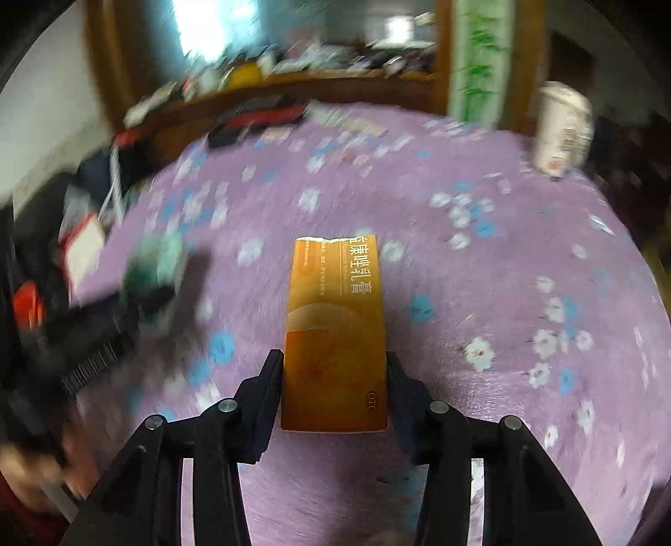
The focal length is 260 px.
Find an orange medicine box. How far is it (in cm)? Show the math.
Position in the image: (334, 332)
Edge pixels: (286, 334), (385, 334)
Span in pixels = 385 − 286 = 99 px
Physical span ≈ 4.5 cm
Distance from the camera = focal length × physical span / span in pixels = 260 × 4.5 / 99 = 11.8 cm
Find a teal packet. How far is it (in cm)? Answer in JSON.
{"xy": [157, 269], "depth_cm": 16.0}
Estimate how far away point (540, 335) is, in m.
0.15
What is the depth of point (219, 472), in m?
0.05
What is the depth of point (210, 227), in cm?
25.5
